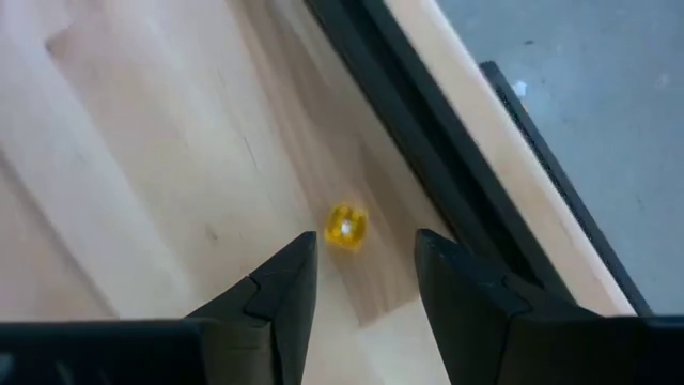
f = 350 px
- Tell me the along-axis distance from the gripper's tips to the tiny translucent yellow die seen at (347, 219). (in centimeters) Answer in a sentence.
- Only counting the approach direction, the tiny translucent yellow die seen at (347, 219) is forward of the fingertip plane by 1.8 cm.
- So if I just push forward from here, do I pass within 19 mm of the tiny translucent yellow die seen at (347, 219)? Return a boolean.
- true
